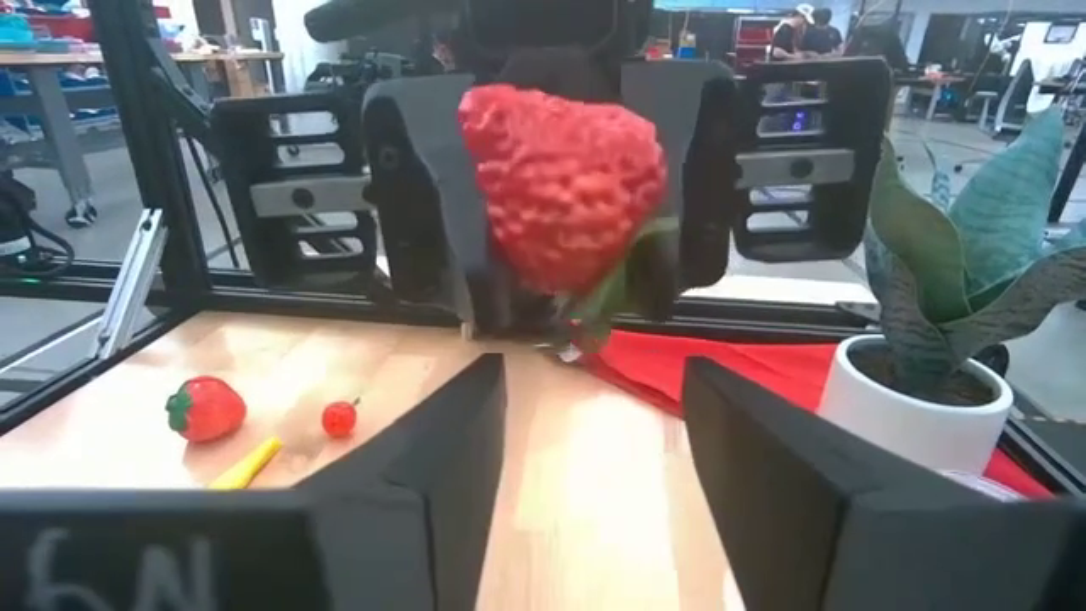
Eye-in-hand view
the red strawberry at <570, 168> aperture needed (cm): 2.9
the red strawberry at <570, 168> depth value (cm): 8.3
